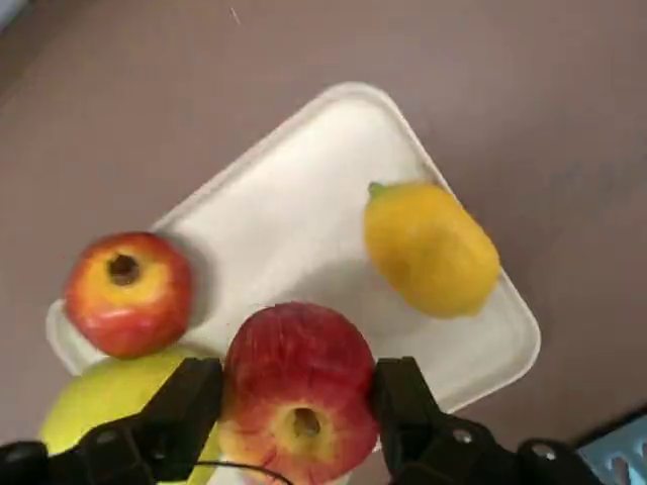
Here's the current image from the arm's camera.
Depth estimate for point 230,414, please. (Unit: centimetres) Digits only.

13.1

From where this photo was taken, how far away is point 322,276 (centimetres)? Digits only.

26.9

Give me the range from the camera to point 37,82. (Unit: centimetres) Digits only.

27.1

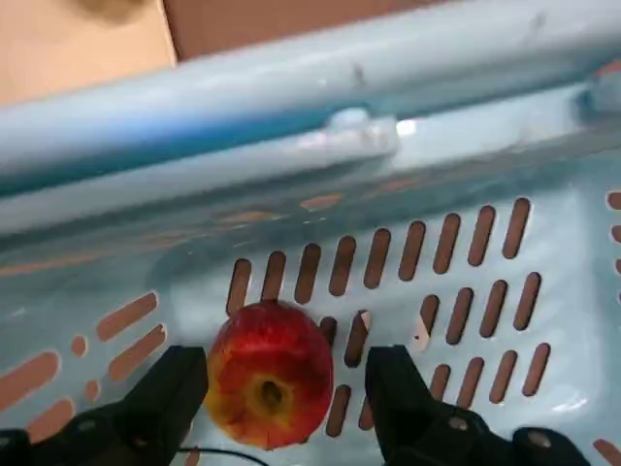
Depth estimate for point 275,392, please. (Unit: centimetres) Digits only.

18.1

From where this photo was taken, how far away is point 156,94 (centimetres)? Digits only.

4.7

Give me the range from the camera to point 484,383. (Unit: centimetres) Digits only.

24.0

